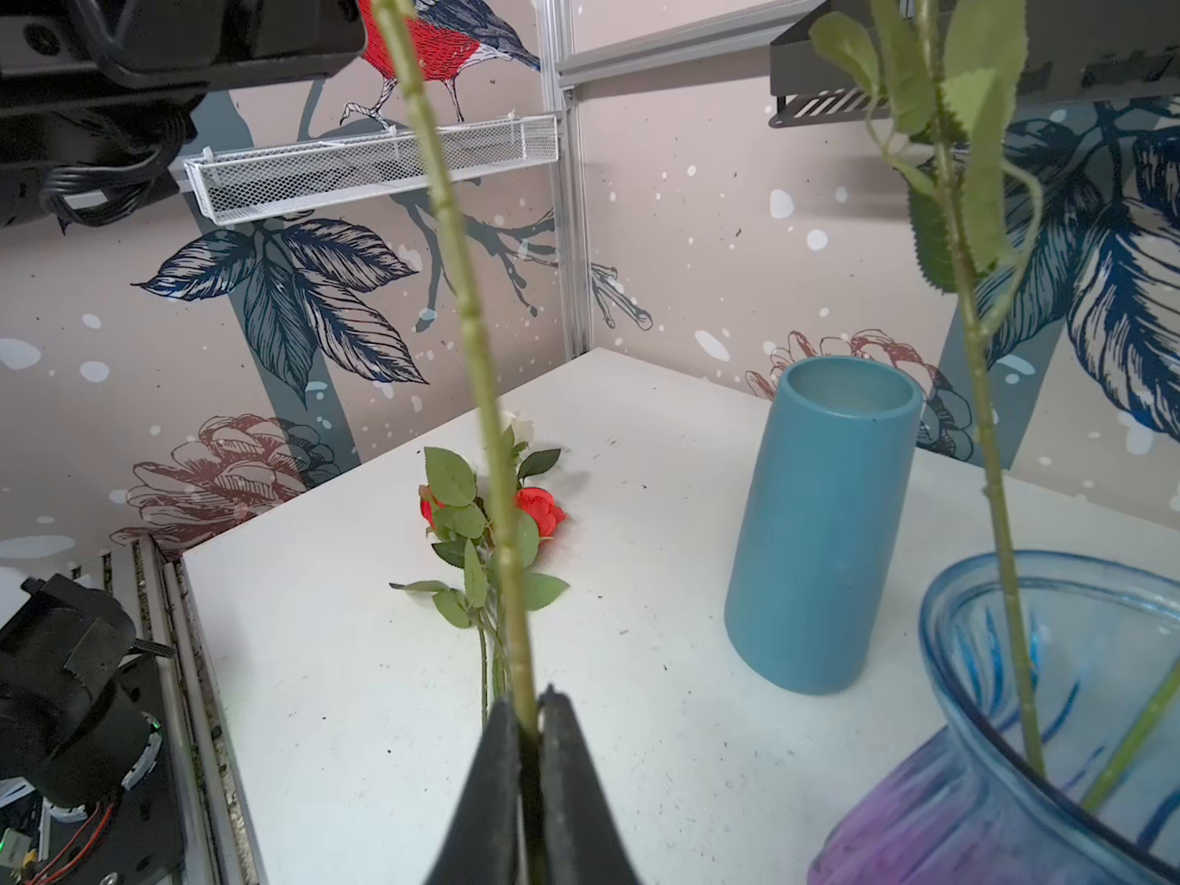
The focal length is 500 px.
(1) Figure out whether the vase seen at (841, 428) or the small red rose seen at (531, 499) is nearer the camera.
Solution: The vase.
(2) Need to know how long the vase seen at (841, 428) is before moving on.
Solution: 0.222 m.
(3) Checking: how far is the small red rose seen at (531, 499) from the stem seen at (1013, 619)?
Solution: 0.373 m.
